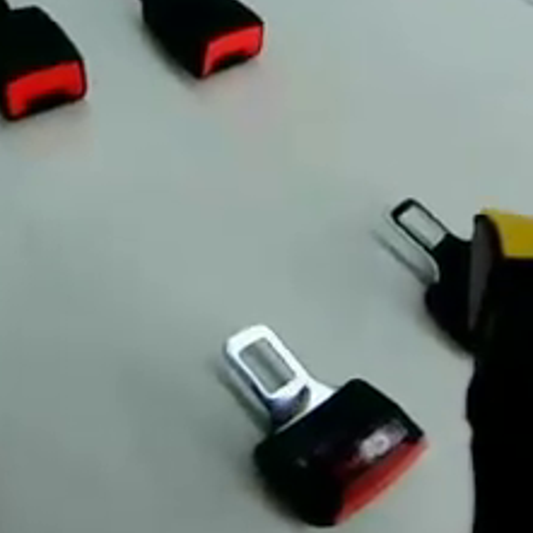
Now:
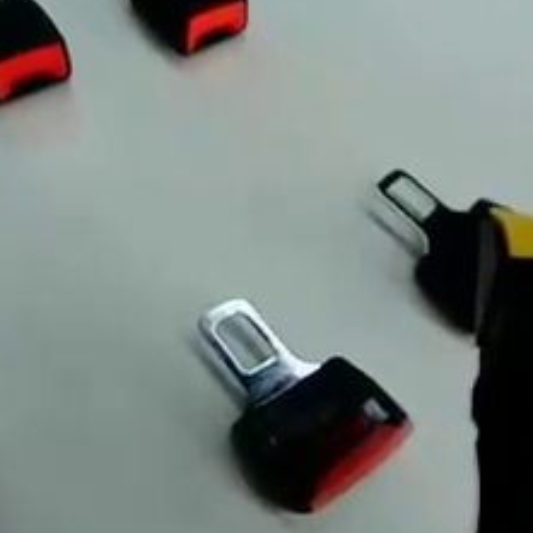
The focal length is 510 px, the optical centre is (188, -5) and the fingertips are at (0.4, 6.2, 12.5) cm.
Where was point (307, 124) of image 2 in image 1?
[319, 151]
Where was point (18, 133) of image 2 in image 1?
[31, 151]
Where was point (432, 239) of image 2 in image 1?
[441, 267]
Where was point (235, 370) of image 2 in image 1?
[258, 393]
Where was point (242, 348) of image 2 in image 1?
[265, 373]
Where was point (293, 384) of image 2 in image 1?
[314, 406]
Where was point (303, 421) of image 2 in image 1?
[325, 441]
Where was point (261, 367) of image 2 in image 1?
[284, 391]
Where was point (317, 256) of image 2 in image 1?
[332, 283]
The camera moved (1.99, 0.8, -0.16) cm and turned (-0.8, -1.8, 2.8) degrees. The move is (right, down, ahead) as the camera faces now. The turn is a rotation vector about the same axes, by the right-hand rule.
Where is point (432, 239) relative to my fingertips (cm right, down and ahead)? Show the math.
In image 1: (441, 267)
Lens distortion: too large to triangulate
Depth ≈ 18.1 cm
Right of the camera ≈ 10.4 cm
Down from the camera ≈ 10.4 cm
From the fingertips = (right, down, depth) − fingertips = (10.4, 10.4, 18.1) − (0.4, 6.2, 12.5) = (10.0, 4.2, 5.6) cm
Between the fingers? no
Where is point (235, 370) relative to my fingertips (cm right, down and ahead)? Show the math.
In image 1: (258, 393)
Lens distortion: too large to triangulate
Depth ≈ 14.8 cm
Right of the camera ≈ 1.7 cm
Down from the camera ≈ 13.6 cm
From the fingertips = (right, down, depth) − fingertips = (1.7, 13.6, 14.8) − (0.4, 6.2, 12.5) = (1.3, 7.4, 2.3) cm
Between the fingers? no
